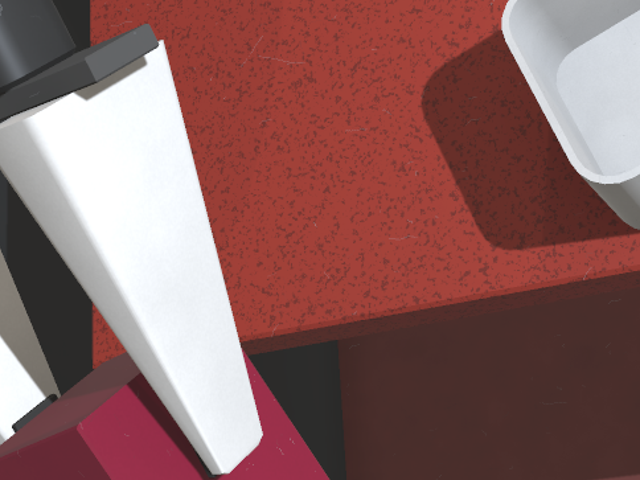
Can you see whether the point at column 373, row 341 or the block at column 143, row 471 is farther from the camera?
The point at column 373, row 341
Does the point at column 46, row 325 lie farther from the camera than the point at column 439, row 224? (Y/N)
Y
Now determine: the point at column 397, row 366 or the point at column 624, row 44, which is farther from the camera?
The point at column 397, row 366
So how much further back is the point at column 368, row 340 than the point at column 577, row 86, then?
946 mm
